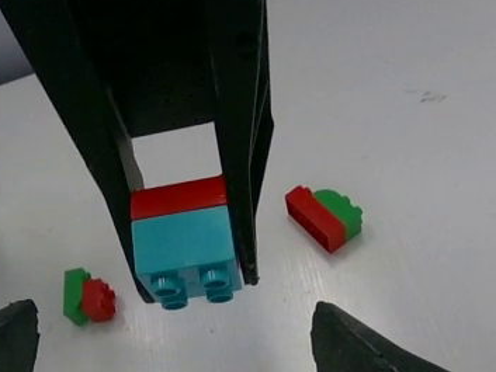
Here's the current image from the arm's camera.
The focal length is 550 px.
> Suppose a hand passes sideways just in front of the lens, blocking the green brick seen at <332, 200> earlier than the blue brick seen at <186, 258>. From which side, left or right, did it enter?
right
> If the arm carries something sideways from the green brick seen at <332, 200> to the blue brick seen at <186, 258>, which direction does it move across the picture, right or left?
left
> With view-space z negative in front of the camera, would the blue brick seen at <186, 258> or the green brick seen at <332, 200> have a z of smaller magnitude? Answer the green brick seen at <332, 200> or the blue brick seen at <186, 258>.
the blue brick
